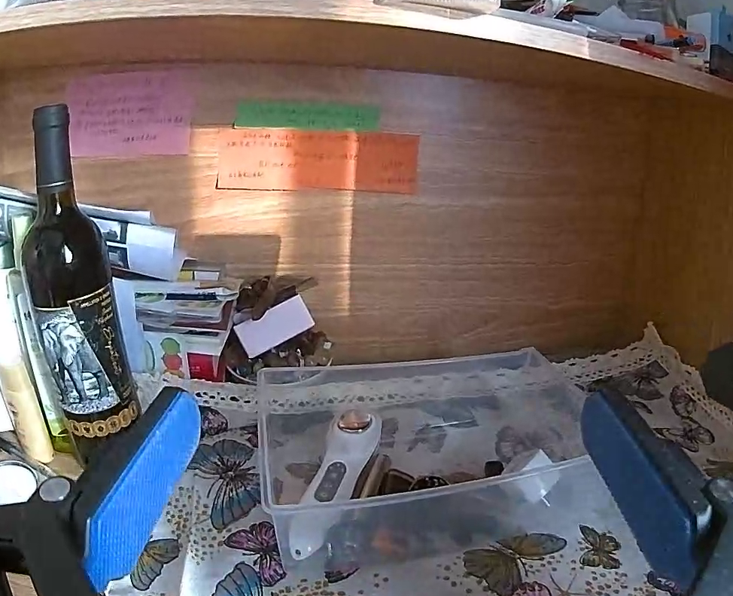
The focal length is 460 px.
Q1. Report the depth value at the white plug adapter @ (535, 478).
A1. Close to 26.3 centimeters.

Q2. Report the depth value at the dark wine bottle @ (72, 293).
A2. Close to 26.4 centimeters.

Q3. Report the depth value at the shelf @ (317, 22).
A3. Close to 22.0 centimeters.

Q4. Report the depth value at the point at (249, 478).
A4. Close to 33.5 centimeters.

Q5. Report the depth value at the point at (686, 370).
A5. Close to 43.0 centimeters.

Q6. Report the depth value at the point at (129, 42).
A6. Close to 26.3 centimeters.

